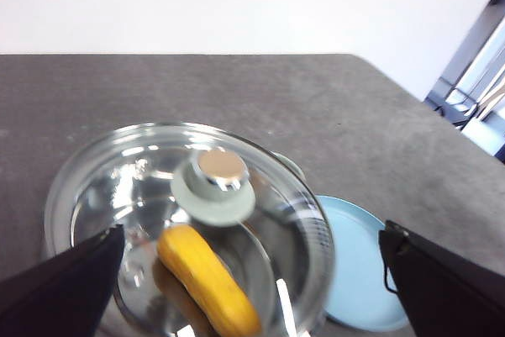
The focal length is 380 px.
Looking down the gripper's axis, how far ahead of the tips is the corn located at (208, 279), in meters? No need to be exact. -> 0.17 m
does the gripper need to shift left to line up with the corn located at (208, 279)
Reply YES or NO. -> YES
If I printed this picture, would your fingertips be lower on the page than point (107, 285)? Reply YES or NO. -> NO
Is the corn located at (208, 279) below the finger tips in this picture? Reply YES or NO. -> YES
